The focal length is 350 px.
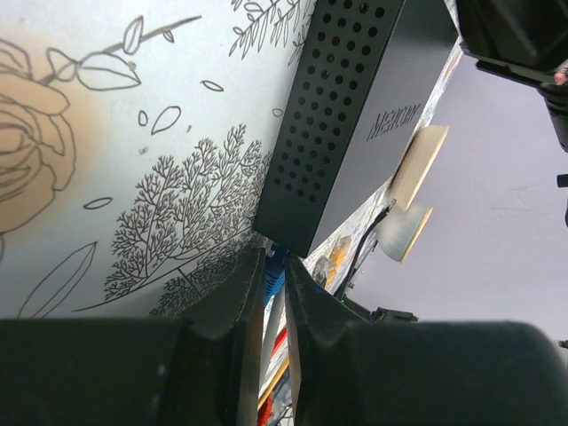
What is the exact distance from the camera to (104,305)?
0.084m

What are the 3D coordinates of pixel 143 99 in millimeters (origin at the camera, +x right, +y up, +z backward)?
(-26, 22, -66)

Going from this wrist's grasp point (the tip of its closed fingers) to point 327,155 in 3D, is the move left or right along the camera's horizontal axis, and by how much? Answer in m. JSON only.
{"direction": "right", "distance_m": 0.018}

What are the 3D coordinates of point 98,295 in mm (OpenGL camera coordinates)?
(-42, -19, -81)

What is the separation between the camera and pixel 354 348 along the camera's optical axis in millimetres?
35

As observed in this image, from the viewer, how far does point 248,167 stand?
11.4 centimetres

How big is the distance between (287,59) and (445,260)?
762 millimetres

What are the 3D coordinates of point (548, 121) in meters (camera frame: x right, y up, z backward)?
(0.452, 0.159, -0.573)

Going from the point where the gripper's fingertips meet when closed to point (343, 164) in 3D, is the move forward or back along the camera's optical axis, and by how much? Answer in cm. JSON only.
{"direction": "back", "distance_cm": 3.2}

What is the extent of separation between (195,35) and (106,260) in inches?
2.05

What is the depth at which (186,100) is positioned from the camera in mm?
76

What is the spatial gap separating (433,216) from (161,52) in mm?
756

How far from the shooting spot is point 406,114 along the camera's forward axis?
0.178 m

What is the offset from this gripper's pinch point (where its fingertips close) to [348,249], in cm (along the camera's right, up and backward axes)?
(9.1, -2.4, -28.8)

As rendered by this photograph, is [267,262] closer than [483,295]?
Yes

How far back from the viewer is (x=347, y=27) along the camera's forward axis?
10.0 cm

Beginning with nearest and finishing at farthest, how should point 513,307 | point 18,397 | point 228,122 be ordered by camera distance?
point 18,397 → point 228,122 → point 513,307

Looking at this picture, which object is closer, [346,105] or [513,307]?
[346,105]

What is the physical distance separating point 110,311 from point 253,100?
0.223ft

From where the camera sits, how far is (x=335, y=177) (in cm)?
11.7

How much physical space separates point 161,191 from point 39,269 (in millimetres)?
30

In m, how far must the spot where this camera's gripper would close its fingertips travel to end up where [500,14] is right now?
0.159

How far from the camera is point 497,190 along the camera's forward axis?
25.65 inches

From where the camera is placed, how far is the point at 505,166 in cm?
63.0

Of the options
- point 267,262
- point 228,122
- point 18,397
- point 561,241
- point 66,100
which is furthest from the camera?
point 561,241

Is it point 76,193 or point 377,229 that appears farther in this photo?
point 377,229

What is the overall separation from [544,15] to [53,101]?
0.697 feet
